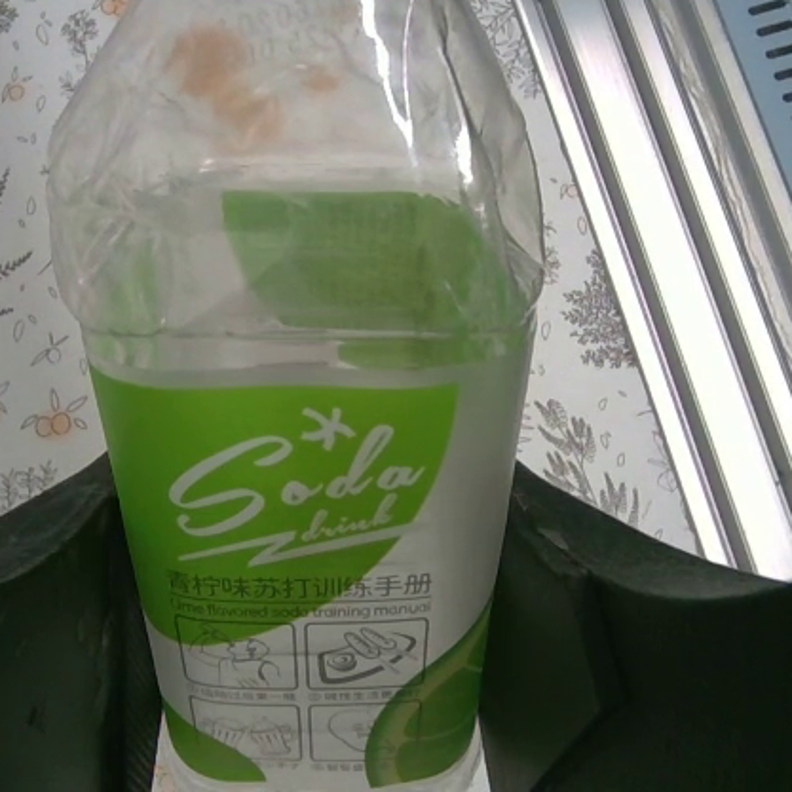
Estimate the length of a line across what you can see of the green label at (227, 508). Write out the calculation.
Actual size ≈ 3.5 cm
Edges: (122, 504), (414, 517)
Apparent size = sqrt((414 - 122)^2 + (517 - 504)^2) = 292 px
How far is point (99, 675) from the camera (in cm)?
9.2
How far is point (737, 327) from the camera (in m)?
0.326
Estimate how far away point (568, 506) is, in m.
0.095
